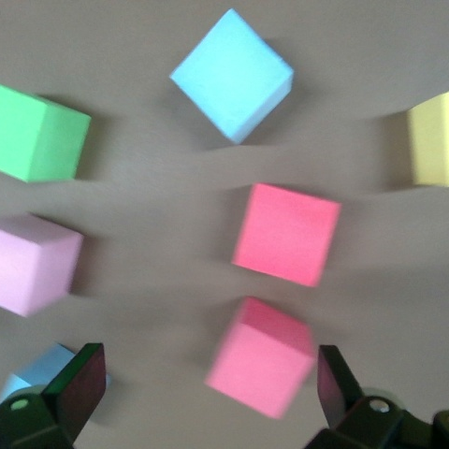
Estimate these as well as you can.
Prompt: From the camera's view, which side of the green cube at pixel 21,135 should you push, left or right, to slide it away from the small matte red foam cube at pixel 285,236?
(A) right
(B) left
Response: A

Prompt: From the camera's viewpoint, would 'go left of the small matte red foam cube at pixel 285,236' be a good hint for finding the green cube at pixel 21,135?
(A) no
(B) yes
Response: B

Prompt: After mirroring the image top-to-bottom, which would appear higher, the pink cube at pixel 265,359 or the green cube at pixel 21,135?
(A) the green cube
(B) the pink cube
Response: B

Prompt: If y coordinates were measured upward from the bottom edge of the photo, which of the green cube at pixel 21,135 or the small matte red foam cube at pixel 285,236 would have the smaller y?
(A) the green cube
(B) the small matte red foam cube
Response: B

